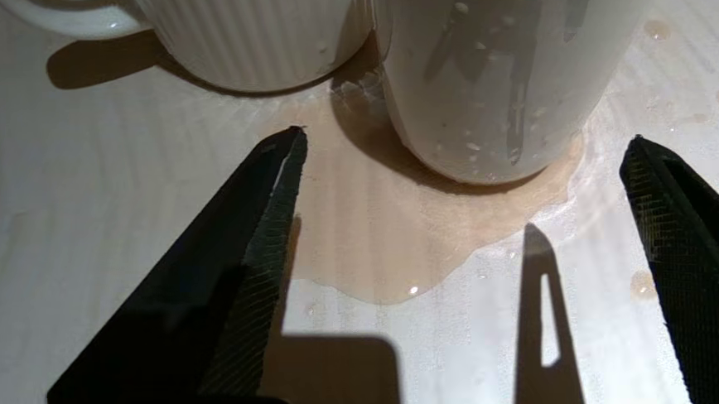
> What depth would a depth sensor at the camera report for point (547, 196) in inches?
7.8 in.
> Pick the nearer of point (178, 88) and point (586, 267).
Point (586, 267).
> Work out how far point (428, 5) is from the camera's viewpoint. In inches, please.
5.0 in.
> How far does the camera sit from point (55, 131) in inches?
9.0 in.
> How far into the scene is point (409, 18), counting from the camera in inches?
5.4 in.
